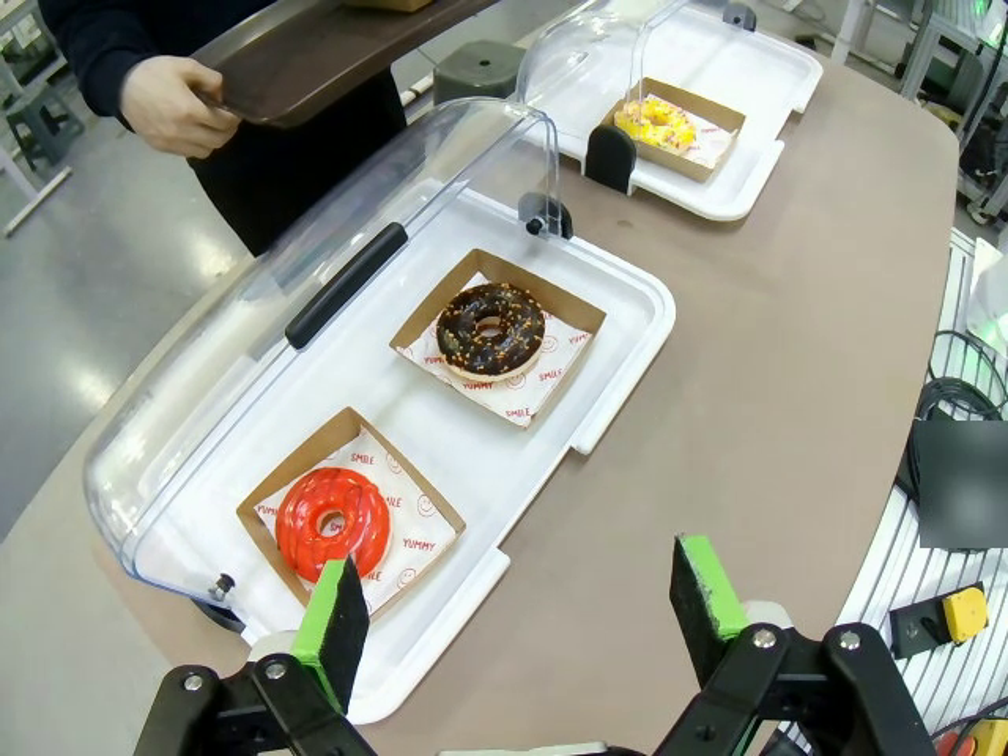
breadth of the chocolate donut at pixel (492,329) (inches): 3.6
measured depth of the cardboard box at pixel (722,117) (inches): 24.2
